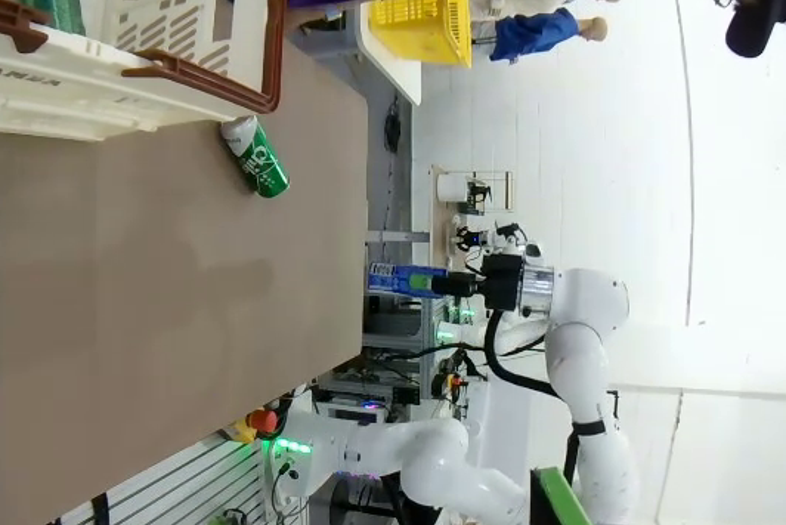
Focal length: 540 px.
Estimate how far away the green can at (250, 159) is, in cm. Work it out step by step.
Physical size ≈ 5.0 cm
Edges: (239, 165), (272, 148)
Size in pixels = √((272 - 239)² + (165 - 148)²) = 37 px
Depth = focal length × physical size / size in pixels = 540 × 5.0 / 37 = 73.0 cm
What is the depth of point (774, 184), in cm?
319.9
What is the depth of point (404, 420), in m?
3.038
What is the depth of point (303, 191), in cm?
89.4
